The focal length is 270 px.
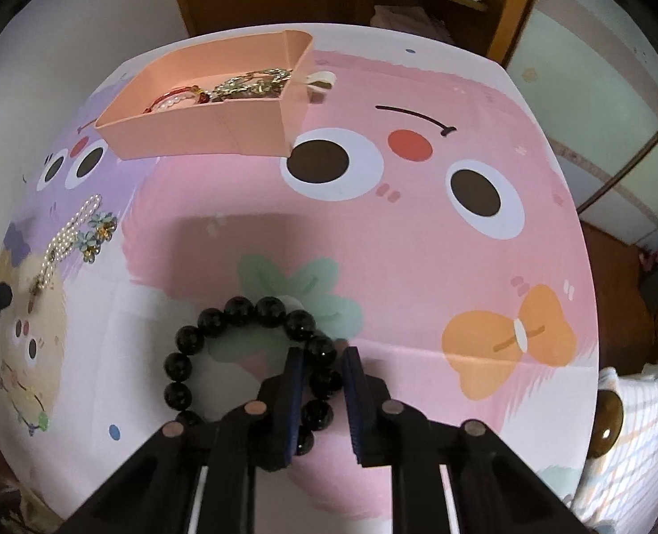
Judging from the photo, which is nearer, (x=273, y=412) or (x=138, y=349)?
(x=273, y=412)

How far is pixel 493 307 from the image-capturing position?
0.136 m

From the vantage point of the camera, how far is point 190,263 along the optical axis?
0.143 metres

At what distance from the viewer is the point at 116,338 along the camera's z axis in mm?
125

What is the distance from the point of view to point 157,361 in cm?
12.2

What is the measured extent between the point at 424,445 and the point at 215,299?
0.396 feet

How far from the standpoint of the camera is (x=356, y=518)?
0.308 ft

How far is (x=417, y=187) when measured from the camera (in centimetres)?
16.4

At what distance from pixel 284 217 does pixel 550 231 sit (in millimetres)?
195

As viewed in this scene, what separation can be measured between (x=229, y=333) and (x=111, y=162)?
0.686 feet

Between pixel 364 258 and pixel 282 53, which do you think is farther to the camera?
pixel 282 53

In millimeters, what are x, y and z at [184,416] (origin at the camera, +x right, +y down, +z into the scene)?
(-70, 72, 104)

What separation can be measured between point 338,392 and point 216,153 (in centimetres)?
17.5

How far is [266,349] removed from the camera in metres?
0.127

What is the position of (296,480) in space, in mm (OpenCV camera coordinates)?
(-15, 104, 102)

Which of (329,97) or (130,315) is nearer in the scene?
(130,315)

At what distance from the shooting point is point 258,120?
141 mm

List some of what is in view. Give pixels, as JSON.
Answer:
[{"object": "black bead bracelet", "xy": [241, 356]}]
